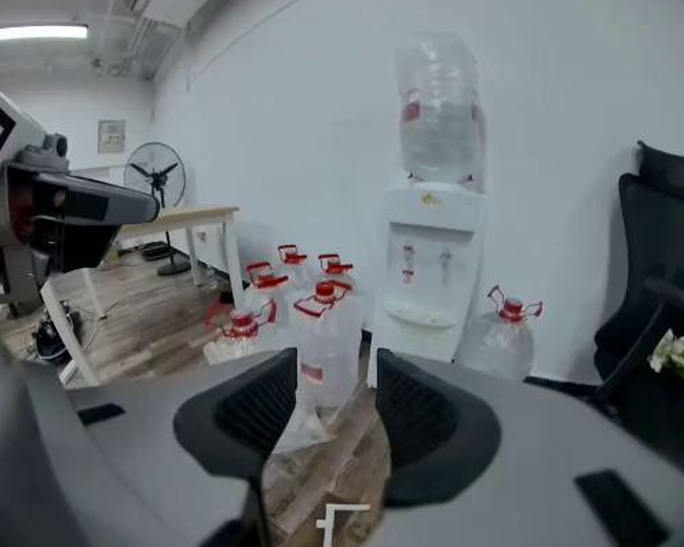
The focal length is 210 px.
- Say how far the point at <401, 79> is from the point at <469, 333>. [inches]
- My estimate is 34.2 inches.
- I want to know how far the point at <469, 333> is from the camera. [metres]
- Depth: 0.646 metres.
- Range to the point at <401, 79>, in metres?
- The camera is 0.467 metres from the point at <401, 79>.
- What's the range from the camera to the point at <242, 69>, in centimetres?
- Looks like 94.3 centimetres.
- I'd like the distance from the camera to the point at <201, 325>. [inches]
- 46.0 inches or so.
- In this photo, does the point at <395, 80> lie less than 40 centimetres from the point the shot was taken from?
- no
